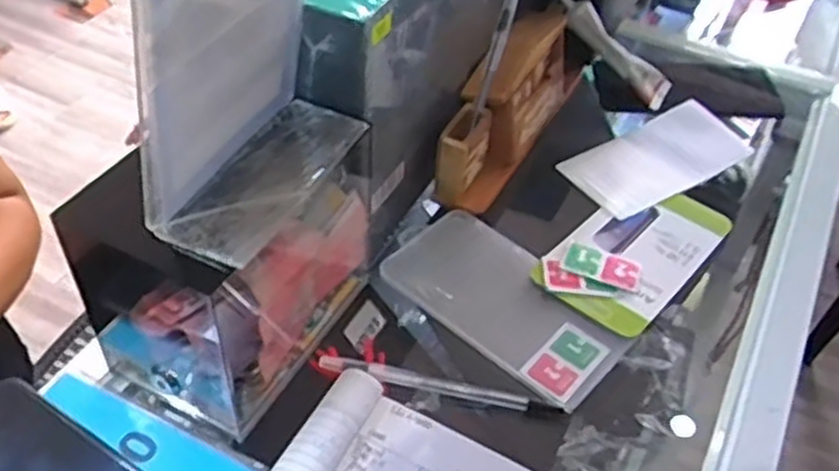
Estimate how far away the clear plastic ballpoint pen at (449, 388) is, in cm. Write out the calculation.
Opposite edges: (319, 358), (547, 406)
Physical span across the line of sight ≈ 14.6 cm
Apparent span = √((547 − 319)² + (406 − 358)²) = 233 px
Focal length ≈ 790 px
Depth = focal length × physical span / apparent span = 790 × 14.6 / 233 = 49.5 cm
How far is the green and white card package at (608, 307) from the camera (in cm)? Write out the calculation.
Opposite edges: (684, 194), (581, 312)
Physical span across the line of sight ≈ 11.5 cm
Apparent span = √((684 − 581)² + (312 − 194)²) = 157 px
Depth = focal length × physical span / apparent span = 790 × 11.5 / 157 = 57.9 cm
